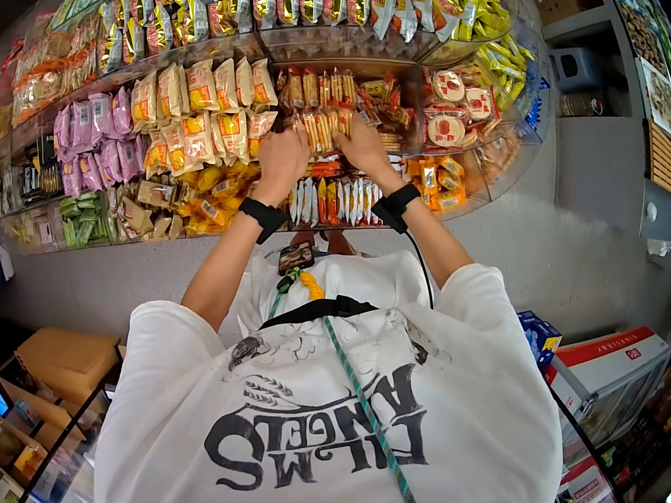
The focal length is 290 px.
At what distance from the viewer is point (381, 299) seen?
1.560 feet

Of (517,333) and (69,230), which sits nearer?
(517,333)

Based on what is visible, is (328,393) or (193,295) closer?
(328,393)

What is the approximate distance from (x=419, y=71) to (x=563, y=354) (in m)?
2.078

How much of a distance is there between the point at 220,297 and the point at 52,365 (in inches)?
97.73

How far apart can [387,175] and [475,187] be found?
63.2cm

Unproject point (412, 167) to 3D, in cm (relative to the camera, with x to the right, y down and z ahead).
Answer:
(25.3, -27.3, 90.0)

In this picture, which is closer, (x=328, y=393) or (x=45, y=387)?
(x=328, y=393)

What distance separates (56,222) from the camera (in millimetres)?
779

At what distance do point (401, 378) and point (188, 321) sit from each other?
0.839 feet

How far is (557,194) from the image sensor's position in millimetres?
1630

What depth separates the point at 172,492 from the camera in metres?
0.135

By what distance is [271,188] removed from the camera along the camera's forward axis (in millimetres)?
425

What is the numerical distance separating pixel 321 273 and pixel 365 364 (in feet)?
0.766

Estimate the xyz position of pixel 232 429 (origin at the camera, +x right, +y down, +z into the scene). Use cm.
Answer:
(-8.3, 14.8, 19.9)

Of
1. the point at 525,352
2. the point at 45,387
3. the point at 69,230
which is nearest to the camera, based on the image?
the point at 525,352

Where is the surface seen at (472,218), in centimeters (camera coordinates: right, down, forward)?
(82.0, -20.6, 160.1)

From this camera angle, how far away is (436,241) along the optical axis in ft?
1.427

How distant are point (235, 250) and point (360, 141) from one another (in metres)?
0.265

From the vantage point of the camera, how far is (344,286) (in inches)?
18.14

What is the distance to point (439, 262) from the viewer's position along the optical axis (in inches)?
17.44

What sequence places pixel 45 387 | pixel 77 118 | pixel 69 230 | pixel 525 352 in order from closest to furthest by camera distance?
1. pixel 525 352
2. pixel 77 118
3. pixel 69 230
4. pixel 45 387

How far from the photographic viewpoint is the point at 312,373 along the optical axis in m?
0.277
